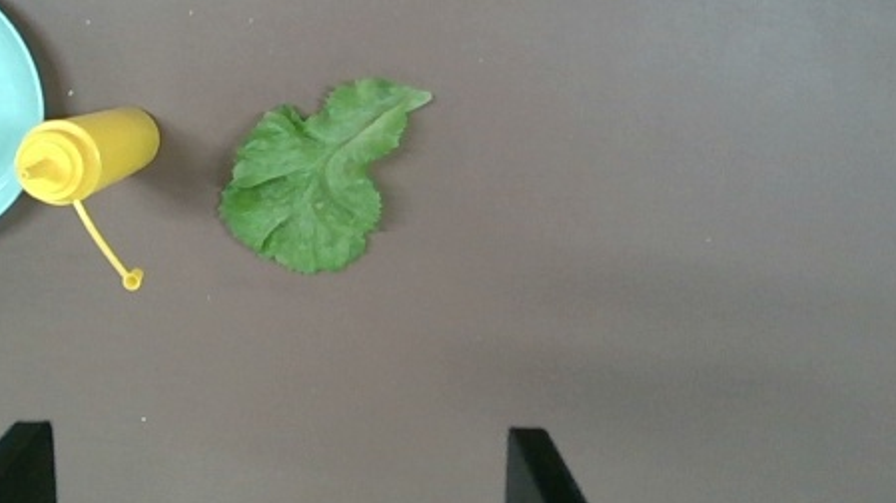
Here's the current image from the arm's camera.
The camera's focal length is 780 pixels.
Ignoring sideways offset, the green lettuce leaf is ahead of the fingertips along the gripper's pointing direction by 391 mm.
In camera coordinates, the yellow mustard bottle has a depth of 423 mm.
The lateral correction needed for the yellow mustard bottle is to the left.
